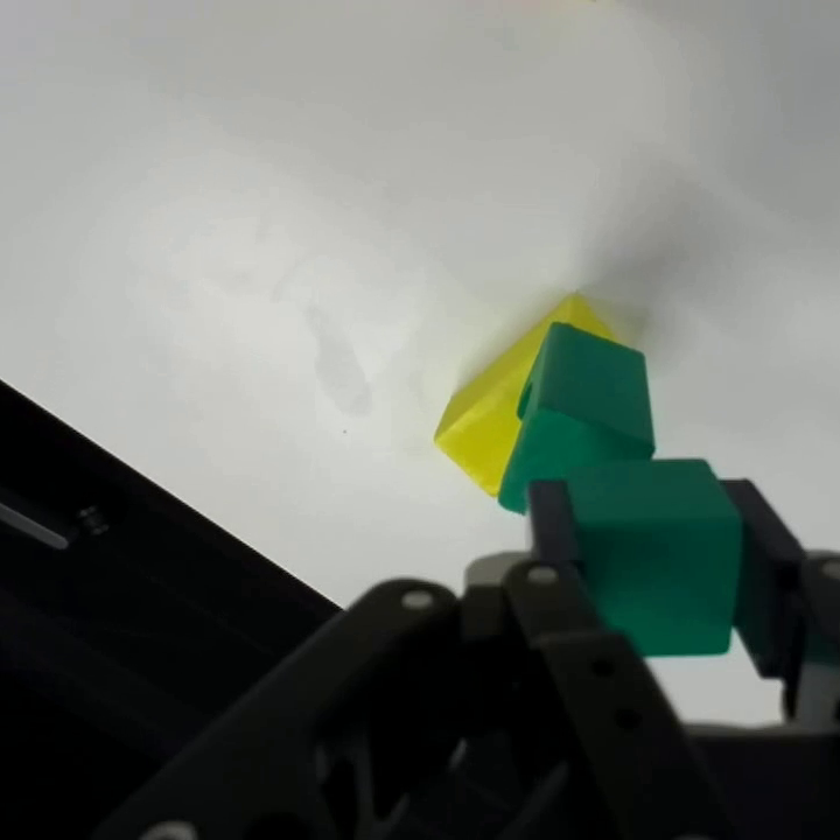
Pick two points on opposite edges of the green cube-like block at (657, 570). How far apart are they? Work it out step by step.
Real size ~ 3.8 cm
Edges: (652, 461), (661, 654)
Apparent size = sqrt((661 - 652)**2 + (654 - 461)**2) = 193 px
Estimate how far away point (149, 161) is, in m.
0.27
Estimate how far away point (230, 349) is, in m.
0.30
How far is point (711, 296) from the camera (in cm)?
26.9
